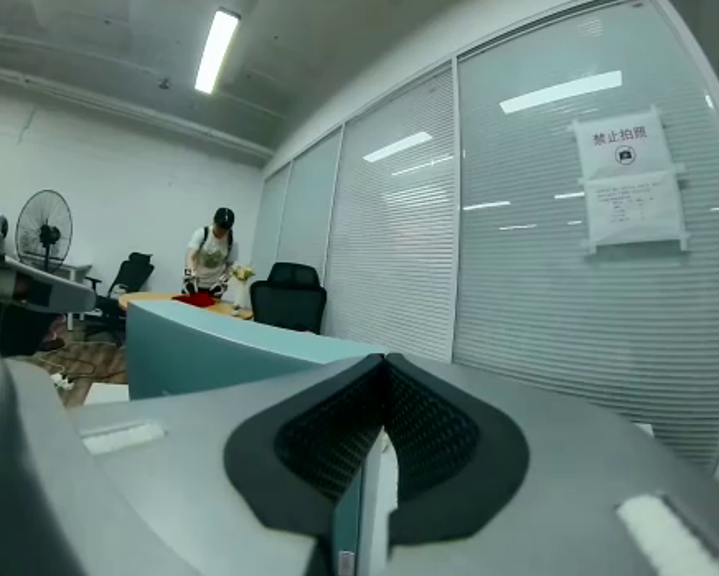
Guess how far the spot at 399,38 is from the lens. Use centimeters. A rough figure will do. 129 cm.
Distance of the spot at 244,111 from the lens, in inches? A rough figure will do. 117 in.
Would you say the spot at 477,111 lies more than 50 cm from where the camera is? Yep.
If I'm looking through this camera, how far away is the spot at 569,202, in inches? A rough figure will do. 25 in.
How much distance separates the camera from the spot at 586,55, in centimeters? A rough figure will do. 47 cm.
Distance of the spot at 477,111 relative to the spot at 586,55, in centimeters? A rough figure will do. 55 cm.
